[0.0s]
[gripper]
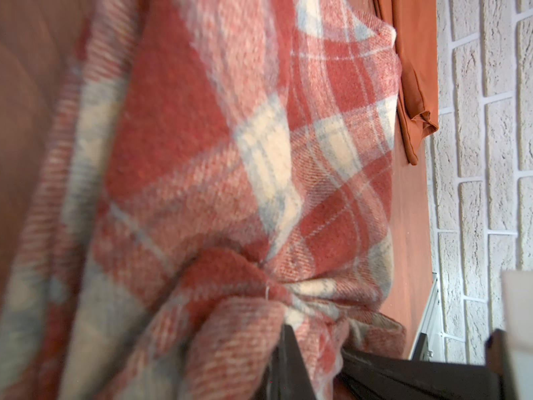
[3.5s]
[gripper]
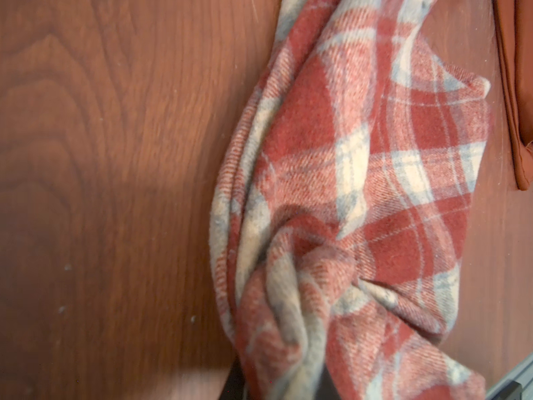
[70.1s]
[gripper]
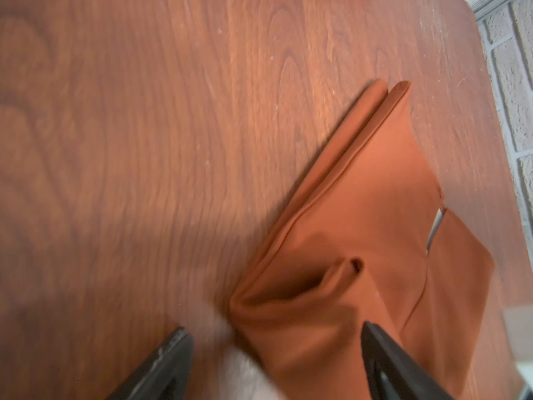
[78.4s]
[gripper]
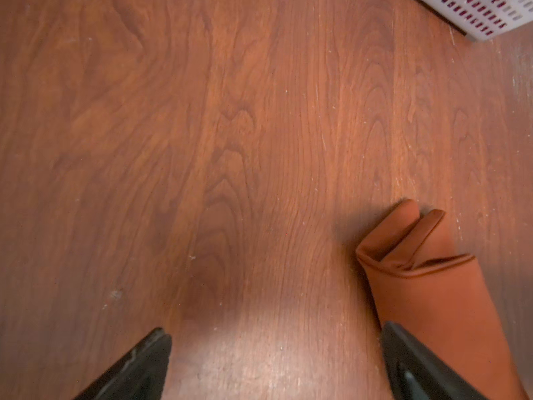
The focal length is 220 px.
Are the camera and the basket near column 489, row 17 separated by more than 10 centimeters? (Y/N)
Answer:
Y.
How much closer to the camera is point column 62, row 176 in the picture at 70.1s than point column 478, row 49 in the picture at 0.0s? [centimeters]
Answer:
33.8
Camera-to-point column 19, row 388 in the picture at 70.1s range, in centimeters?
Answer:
7.1
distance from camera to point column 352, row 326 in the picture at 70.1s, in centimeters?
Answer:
11.0
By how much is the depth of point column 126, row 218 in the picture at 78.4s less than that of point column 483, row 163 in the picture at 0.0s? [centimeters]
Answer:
30.2
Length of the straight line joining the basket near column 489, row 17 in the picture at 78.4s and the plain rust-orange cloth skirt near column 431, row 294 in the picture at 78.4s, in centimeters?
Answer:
33.6
